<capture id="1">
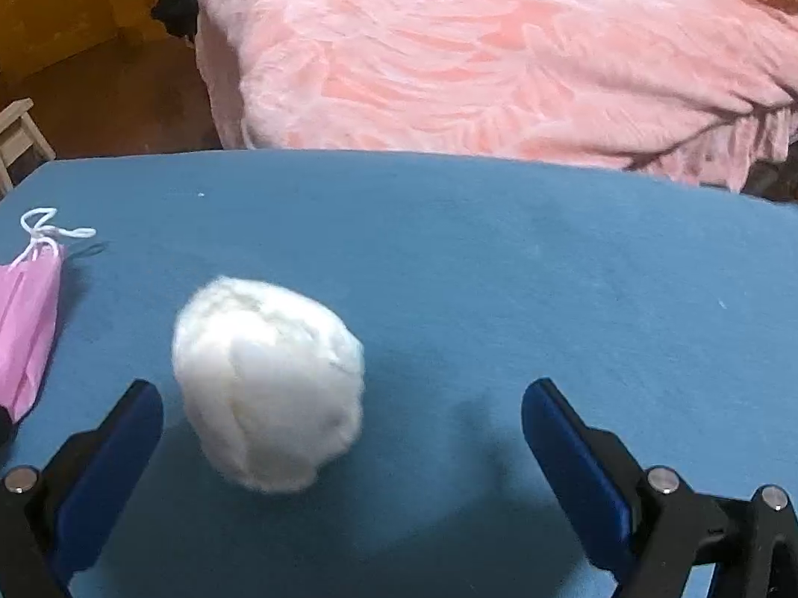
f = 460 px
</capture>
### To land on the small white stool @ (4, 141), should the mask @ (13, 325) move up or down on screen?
up

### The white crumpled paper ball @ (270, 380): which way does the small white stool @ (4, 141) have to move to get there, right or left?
right

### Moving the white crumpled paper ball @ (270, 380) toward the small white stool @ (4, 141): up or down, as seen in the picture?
up

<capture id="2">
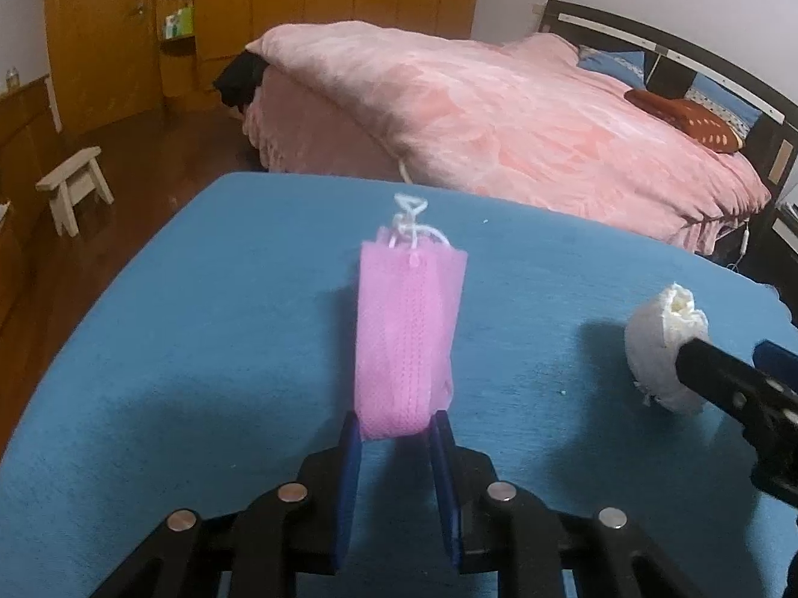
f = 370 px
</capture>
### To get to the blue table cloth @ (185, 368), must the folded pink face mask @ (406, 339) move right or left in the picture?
left

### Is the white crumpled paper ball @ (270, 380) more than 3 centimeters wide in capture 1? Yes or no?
yes

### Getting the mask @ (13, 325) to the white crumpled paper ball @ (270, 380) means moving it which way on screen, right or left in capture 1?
right

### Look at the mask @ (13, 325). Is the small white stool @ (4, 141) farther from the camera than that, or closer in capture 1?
farther

